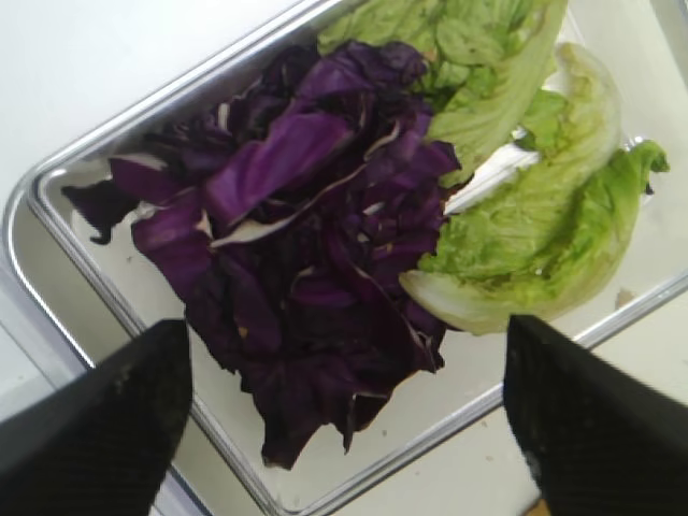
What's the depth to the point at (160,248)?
6.9 inches
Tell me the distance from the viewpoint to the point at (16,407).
7.9 inches
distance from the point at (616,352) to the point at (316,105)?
6.6 inches
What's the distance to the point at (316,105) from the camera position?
6.3 inches
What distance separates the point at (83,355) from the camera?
7.9 inches
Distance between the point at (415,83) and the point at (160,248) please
4.0 inches
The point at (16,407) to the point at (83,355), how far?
1.3 inches
